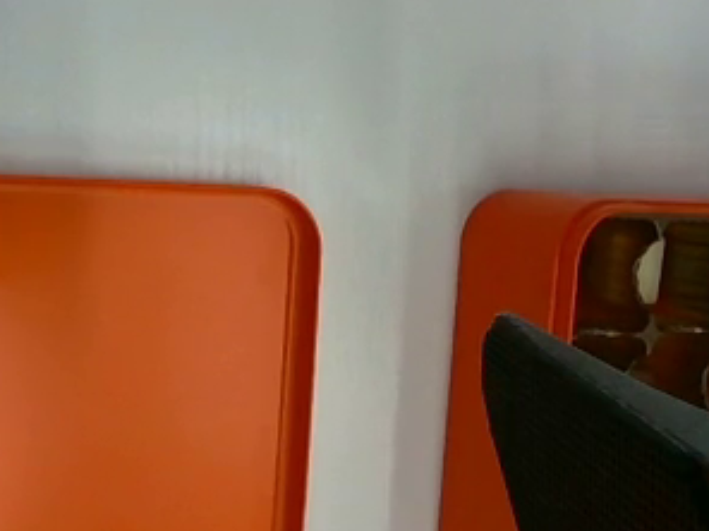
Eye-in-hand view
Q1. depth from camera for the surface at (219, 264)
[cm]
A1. 32.3 cm, roughly.

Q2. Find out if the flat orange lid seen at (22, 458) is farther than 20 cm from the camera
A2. yes

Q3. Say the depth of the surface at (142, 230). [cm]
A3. I'd estimate 30.7 cm.

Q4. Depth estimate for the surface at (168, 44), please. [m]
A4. Roughly 0.304 m.

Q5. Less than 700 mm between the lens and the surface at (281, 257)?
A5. yes

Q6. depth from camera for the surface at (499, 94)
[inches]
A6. Somewhere near 14.8 in.

